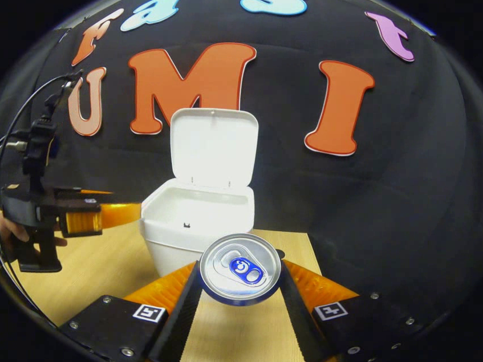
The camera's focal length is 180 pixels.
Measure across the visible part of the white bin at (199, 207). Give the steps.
Actual span ≈ 21.8 cm
Edges: (155, 190), (253, 195)
Apparent span = √((253 - 155)² + (195 - 190)²) = 98 px
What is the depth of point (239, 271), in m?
0.12
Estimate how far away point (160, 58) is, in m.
0.32
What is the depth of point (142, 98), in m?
0.39
